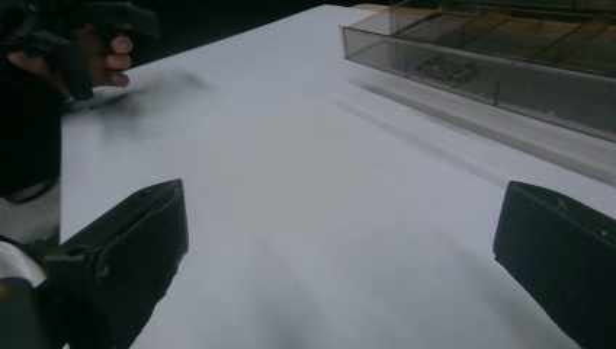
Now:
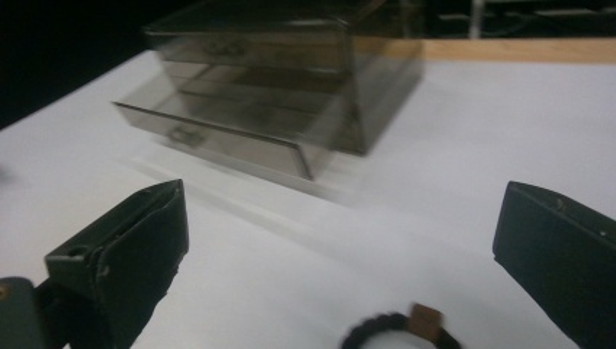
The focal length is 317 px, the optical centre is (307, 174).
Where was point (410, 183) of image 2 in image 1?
out of view
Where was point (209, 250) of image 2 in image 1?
[452, 206]
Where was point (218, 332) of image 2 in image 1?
[491, 305]
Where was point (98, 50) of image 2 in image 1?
out of view
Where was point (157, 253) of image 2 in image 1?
on the gripper
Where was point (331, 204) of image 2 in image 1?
out of view
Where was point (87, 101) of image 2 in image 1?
[269, 37]
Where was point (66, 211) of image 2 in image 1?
[263, 126]
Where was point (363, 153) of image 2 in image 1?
out of view
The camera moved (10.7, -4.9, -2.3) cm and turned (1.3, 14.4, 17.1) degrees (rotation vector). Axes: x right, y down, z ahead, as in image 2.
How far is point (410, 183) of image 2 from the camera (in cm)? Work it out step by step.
In image 1: out of view, so can't triangulate
Estimated depth ≈ 22.1 cm
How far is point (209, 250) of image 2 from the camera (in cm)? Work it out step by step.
In image 1: (452, 206)
Lens distortion: small
Without the rotation = (452, 206) rotated by (-1.3, -14.4, -17.1) degrees = (369, 181)
Parallax in x = 369 - 209 = 160 px
Pixels from centre = 369 - 307 = 62 px
Depth = (focal length · move right - pixels from centre · move ahead) / parallax = (317 · 10.7 - 62 · (-2.3)) / 160 = (3391.9 - (-142.6)) / 160 = 3534.5 / 160 = 22.1 cm
